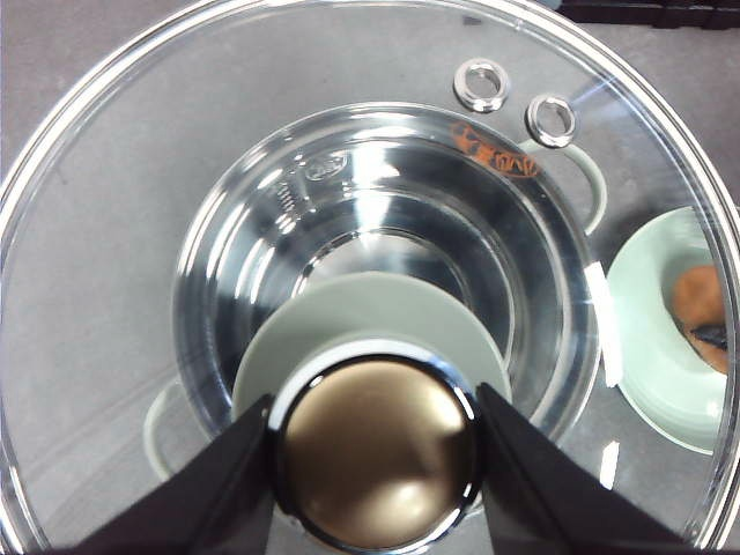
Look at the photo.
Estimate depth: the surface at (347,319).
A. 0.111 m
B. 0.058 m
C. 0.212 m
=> A
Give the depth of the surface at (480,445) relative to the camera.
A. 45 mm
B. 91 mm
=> B
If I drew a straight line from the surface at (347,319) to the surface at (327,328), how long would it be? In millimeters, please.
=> 5 mm.
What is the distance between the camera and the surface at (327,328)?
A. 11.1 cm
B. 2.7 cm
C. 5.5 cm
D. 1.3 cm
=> A
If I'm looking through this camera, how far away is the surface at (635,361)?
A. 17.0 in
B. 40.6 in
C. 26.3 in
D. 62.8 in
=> A
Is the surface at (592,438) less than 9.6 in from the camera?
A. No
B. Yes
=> A
